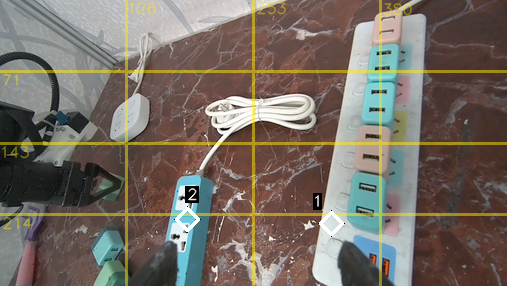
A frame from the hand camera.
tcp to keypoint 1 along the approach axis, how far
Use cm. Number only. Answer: 9.3
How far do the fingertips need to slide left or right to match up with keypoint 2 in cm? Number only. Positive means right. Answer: -9.1
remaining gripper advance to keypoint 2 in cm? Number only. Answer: 15.9
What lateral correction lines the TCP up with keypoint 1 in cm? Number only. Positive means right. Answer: +8.0
